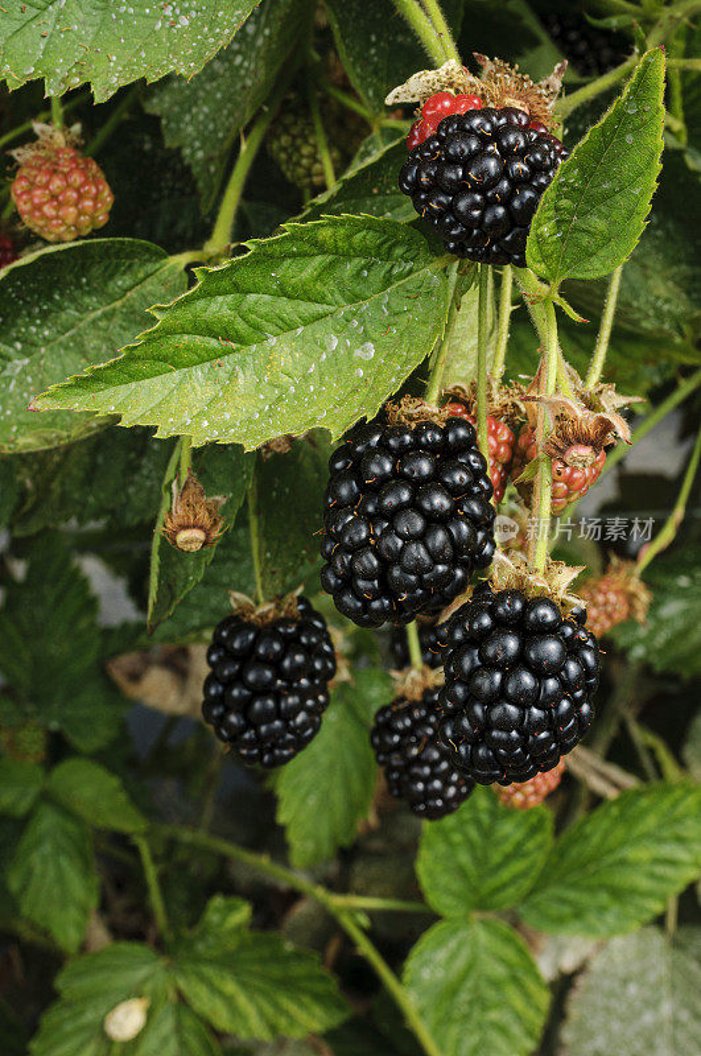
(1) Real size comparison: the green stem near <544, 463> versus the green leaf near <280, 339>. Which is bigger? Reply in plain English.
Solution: The bigger of the two, the green stem near <544, 463> or the green leaf near <280, 339>, is the green leaf.
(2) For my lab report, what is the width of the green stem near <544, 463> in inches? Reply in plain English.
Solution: The estimated width of the green stem near <544, 463> is 0.1 inches.
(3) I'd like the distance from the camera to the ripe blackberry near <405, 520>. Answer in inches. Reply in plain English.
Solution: The camera sees the ripe blackberry near <405, 520> at a depth of 6.7 inches.
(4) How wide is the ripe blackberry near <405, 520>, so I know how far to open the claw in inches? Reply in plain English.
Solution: The width across the ripe blackberry near <405, 520> works out to 0.9 inches.
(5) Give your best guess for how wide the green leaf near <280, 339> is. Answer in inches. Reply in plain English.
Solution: The physical width of the green leaf near <280, 339> comes out to 1.1 inches.
